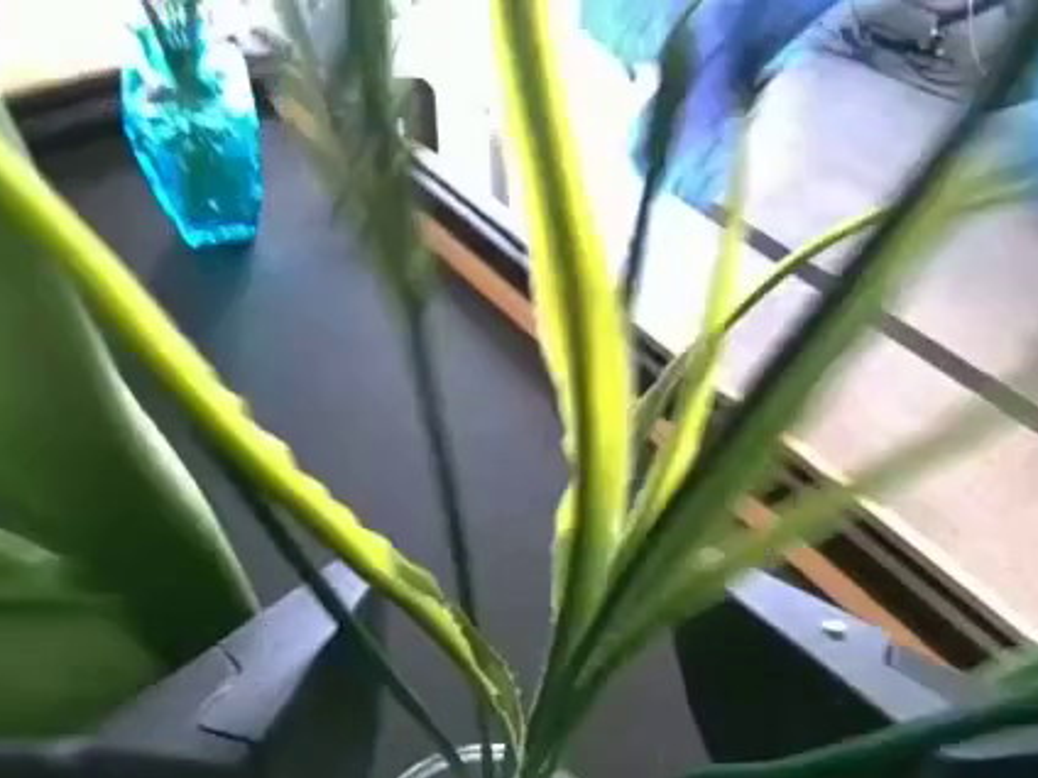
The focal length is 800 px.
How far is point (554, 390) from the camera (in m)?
0.413
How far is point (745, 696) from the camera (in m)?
0.083
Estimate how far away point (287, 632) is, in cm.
7.7
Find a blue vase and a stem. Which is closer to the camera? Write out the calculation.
Blue vase: at (192, 118), depth ≈ 42.6 cm
Stem: at (909, 737), depth ≈ 5.8 cm
Depths: 5.8 < 42.6
Answer: stem
